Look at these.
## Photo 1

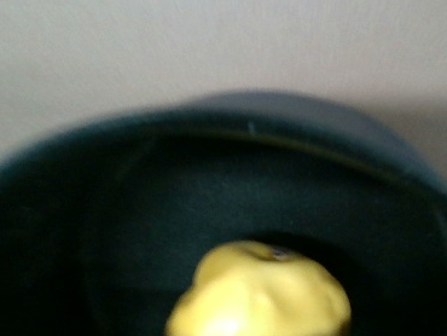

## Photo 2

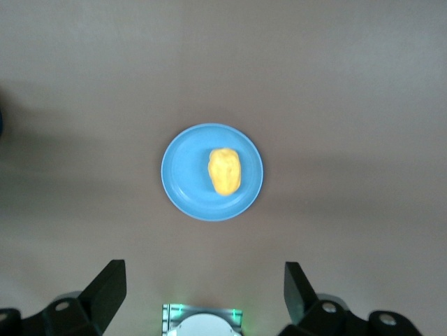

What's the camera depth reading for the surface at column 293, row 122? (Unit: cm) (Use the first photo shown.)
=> approximately 16.8 cm
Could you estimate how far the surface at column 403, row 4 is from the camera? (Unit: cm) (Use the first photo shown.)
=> approximately 15.7 cm
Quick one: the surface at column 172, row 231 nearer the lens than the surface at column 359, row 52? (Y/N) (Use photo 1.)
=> N
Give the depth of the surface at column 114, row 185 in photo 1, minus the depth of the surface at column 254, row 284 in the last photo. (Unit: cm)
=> -43.8 cm
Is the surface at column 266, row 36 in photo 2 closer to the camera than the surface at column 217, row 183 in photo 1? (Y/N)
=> N
